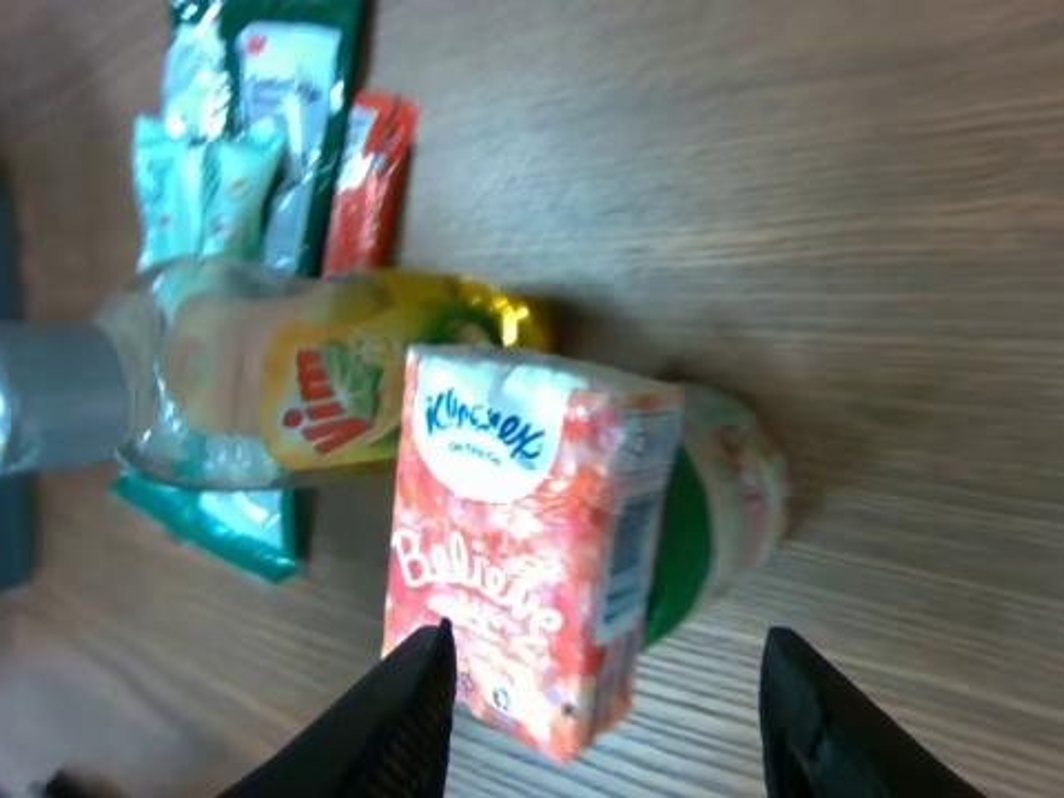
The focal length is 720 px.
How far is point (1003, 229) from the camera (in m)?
0.183
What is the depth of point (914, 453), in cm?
20.0
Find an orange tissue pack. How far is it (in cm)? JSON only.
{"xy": [528, 544], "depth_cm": 13.4}
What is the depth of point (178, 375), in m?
0.161
